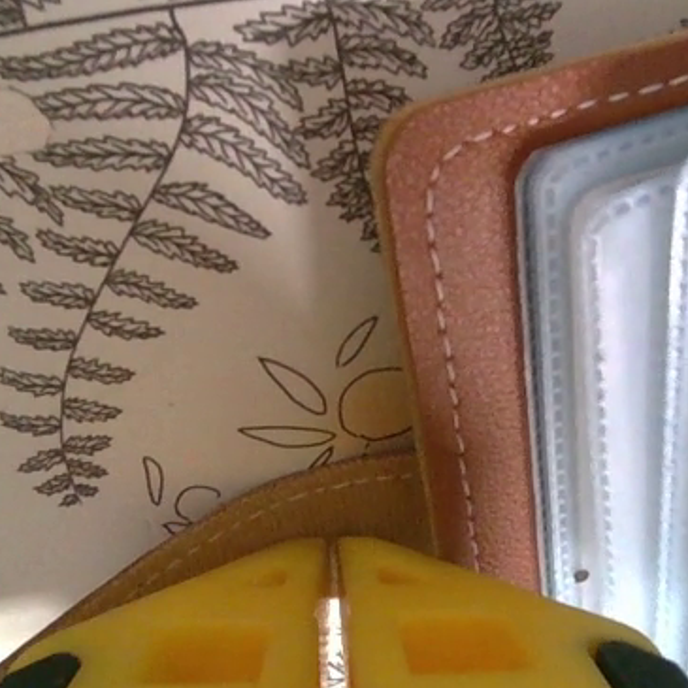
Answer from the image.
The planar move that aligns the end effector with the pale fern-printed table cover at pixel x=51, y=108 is 26 millimetres left and 59 millimetres up.
